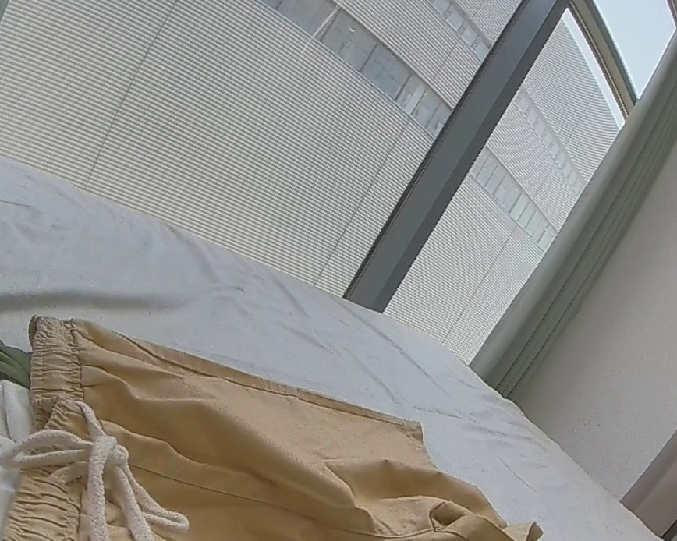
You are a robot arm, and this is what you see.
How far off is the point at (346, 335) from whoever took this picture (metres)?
About 0.86 m from the camera.

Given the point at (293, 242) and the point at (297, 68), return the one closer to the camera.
The point at (297, 68) is closest.

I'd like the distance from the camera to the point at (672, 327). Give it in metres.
I'd estimate 1.56 m.

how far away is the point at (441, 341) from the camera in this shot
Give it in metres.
Somewhere near 1.77 m.

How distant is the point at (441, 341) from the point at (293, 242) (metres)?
Close to 0.83 m.

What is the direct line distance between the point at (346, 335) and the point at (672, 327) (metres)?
approx 1.70 m

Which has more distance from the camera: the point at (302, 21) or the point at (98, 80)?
That would be the point at (302, 21).

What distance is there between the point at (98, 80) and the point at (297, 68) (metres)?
~0.56 m

